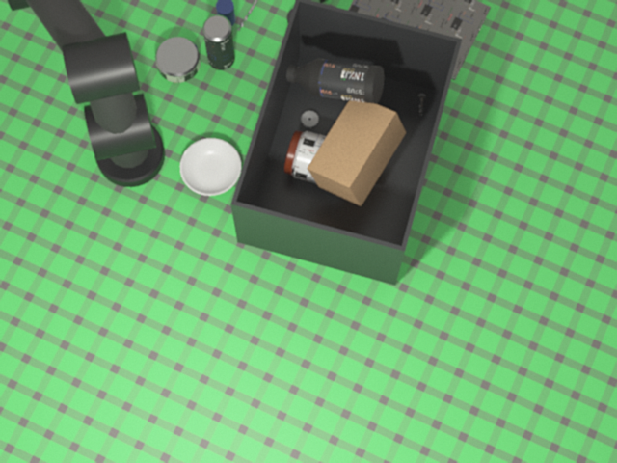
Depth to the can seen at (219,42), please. approximately 7.3 feet
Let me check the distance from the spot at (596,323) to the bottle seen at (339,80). approximately 2.1 feet
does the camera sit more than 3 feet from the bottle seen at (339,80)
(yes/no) yes
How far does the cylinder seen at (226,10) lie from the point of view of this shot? approximately 7.6 feet
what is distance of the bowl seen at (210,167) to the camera approximately 7.5 feet
